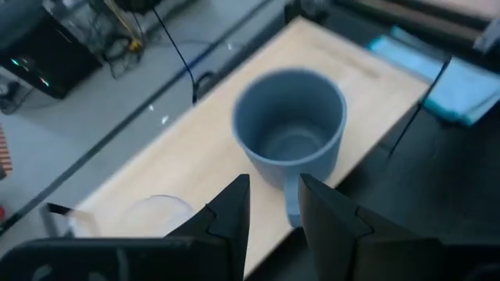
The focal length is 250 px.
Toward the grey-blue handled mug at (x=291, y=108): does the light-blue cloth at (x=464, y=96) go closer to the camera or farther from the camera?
closer
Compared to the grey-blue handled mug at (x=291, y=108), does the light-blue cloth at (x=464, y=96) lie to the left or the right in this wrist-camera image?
right
